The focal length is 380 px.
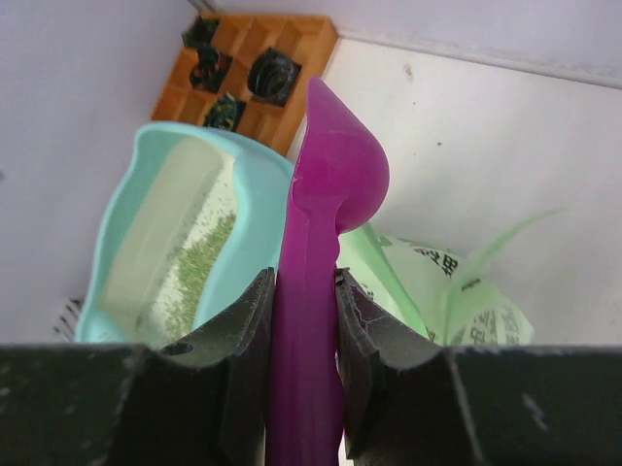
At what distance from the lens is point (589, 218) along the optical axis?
0.430 meters

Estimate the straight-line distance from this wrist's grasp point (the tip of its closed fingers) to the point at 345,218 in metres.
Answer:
0.037

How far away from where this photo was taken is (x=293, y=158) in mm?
647

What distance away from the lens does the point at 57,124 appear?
27.44 inches

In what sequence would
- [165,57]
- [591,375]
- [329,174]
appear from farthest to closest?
[165,57] → [329,174] → [591,375]

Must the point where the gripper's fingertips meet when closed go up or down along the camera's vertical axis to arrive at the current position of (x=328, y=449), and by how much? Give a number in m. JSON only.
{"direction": "down", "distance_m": 0.044}

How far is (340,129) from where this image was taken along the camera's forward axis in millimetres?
180

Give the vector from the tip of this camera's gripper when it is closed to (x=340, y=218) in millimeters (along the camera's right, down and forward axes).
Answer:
(15, -24, 21)

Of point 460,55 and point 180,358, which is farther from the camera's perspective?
point 460,55

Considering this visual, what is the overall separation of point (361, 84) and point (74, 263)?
2.351 ft

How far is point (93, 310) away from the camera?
25.59 inches

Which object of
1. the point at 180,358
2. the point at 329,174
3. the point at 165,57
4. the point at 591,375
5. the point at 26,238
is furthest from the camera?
the point at 165,57

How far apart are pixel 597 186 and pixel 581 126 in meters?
0.078

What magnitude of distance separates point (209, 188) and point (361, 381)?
69.4cm

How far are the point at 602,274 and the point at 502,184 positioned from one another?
0.148 meters

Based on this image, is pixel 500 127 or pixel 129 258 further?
pixel 129 258

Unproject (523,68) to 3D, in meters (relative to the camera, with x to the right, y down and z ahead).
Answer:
(0.281, -0.219, 0.496)

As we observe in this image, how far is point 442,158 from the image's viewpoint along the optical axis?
1.733 feet

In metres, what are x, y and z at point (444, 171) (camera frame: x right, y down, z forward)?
(0.185, -0.087, 0.523)

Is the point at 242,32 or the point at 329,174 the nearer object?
the point at 329,174

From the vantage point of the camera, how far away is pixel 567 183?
449mm

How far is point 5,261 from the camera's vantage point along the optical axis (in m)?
0.730

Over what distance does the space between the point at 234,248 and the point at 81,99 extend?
1.625ft

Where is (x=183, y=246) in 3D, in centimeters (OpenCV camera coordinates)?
(-24.5, 2.3, 72.8)

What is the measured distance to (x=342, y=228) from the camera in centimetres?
17.1

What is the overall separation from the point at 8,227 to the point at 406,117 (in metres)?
0.747

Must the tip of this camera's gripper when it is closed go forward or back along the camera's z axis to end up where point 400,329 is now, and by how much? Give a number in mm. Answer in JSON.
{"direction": "back", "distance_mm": 62}
